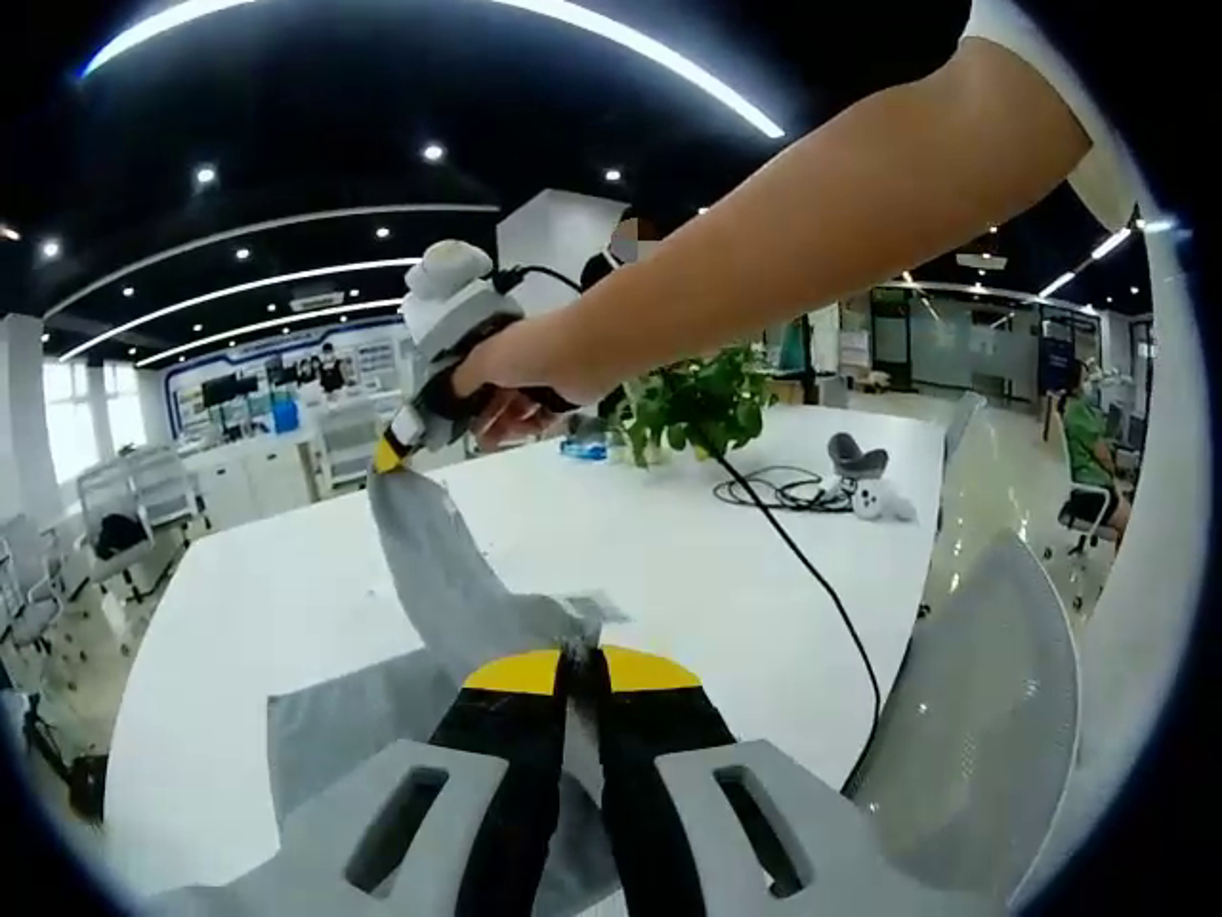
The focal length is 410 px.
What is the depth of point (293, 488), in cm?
215.4
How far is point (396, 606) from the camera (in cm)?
50.1
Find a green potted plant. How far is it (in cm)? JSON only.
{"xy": [707, 402], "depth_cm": 84.2}
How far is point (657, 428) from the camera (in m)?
0.89
